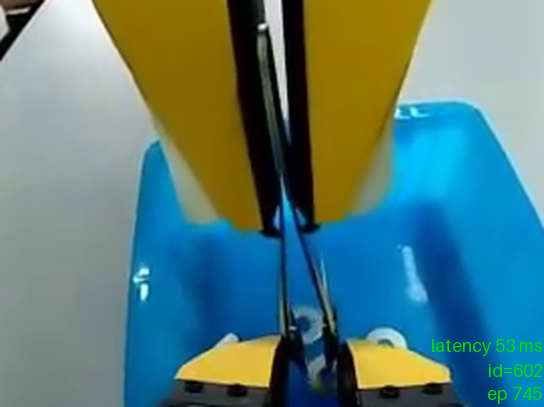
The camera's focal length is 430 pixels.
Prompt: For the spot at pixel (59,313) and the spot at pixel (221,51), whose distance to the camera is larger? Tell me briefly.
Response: That's the spot at pixel (59,313).

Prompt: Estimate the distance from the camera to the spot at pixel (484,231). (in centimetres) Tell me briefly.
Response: Close to 13.8 cm.

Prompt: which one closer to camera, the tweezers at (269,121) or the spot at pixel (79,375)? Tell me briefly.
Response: It looks like the tweezers at (269,121) is nearer.

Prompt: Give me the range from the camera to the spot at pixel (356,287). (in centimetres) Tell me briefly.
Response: Estimated at 15.9 cm.

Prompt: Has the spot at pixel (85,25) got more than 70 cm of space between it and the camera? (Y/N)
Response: N

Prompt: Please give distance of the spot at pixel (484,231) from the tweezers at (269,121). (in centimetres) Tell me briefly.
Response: Looks like 11.4 cm.

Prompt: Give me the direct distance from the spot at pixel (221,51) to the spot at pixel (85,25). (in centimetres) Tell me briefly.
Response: I'd say 34.0 cm.

